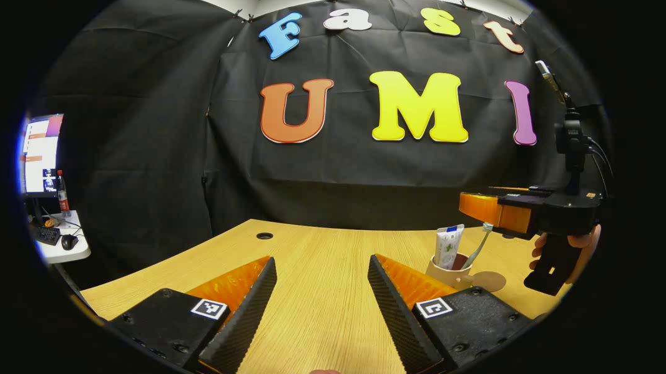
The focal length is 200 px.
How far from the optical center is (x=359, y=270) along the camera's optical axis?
0.378 m

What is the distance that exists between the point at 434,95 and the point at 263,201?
28.76 inches

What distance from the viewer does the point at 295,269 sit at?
373 millimetres

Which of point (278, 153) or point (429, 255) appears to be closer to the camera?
point (429, 255)

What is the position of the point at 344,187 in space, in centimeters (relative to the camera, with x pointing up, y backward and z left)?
(-0.1, -62.9, -3.8)

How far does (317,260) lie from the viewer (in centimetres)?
41.9

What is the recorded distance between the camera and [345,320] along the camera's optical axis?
0.230 m

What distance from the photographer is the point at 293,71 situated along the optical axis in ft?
2.067

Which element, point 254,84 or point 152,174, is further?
point 254,84

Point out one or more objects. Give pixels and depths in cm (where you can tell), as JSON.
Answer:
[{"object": "cup", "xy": [447, 273], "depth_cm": 22.7}, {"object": "round coaster", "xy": [489, 280]}, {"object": "monitor", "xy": [40, 154]}, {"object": "toothpaste", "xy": [447, 246], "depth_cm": 23.4}]

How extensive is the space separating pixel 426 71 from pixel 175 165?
0.955 m

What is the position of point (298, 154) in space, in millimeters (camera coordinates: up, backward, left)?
(123, -647, 116)

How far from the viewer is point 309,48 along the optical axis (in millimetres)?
609

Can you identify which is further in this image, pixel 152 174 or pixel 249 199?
pixel 249 199

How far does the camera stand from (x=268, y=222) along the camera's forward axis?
64.5 cm

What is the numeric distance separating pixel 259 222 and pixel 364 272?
0.412 meters

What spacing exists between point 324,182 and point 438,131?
16.59 inches

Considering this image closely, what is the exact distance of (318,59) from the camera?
2.007 ft
